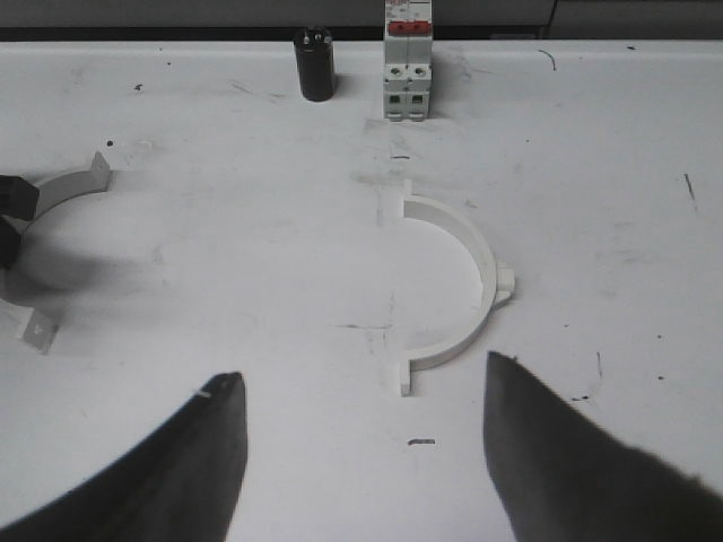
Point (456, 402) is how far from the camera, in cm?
33.4 cm
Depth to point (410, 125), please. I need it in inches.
17.7 in
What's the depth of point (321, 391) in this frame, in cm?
34.0 cm
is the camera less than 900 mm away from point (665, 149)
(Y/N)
Y
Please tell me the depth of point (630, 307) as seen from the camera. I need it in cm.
36.0 cm
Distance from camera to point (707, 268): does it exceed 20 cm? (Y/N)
Y
